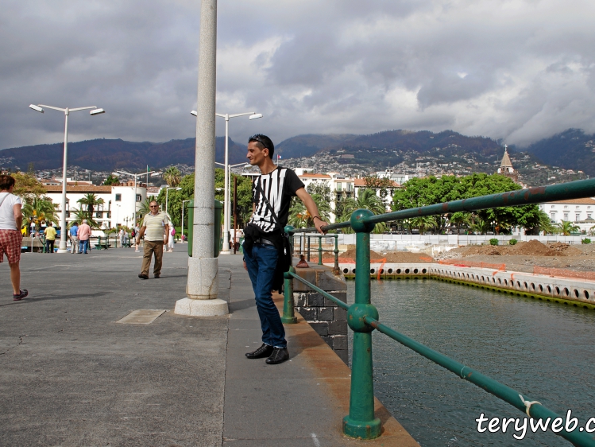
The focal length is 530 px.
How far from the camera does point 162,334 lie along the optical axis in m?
5.19

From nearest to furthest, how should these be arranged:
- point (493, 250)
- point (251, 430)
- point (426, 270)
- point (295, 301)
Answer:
point (251, 430), point (295, 301), point (426, 270), point (493, 250)

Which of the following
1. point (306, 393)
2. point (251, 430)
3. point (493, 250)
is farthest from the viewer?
point (493, 250)

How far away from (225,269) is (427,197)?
66862 mm

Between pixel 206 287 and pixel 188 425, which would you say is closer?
pixel 188 425

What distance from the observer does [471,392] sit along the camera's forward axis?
9.42 meters

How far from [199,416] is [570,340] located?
1602 cm

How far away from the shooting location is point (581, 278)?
26128mm

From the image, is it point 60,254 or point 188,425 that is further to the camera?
point 60,254

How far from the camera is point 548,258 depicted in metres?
45.4

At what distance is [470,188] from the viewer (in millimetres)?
77895

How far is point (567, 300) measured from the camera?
2511 cm

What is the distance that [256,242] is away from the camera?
13.8 feet

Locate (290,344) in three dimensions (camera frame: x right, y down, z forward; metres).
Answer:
(-0.06, 1.09, 4.82)

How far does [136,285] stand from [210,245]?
3.76 m

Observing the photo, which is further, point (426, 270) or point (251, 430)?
point (426, 270)

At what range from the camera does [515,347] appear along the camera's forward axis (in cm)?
1493

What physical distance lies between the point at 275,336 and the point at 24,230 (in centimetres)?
5244

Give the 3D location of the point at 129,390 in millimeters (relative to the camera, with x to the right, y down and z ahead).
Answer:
(-1030, 1029, 3312)

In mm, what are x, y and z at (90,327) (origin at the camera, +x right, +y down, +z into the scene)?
(-2101, 1051, 5468)

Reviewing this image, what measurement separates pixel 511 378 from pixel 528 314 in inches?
467

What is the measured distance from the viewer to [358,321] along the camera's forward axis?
8.40 ft

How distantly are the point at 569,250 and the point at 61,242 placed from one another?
44.9m
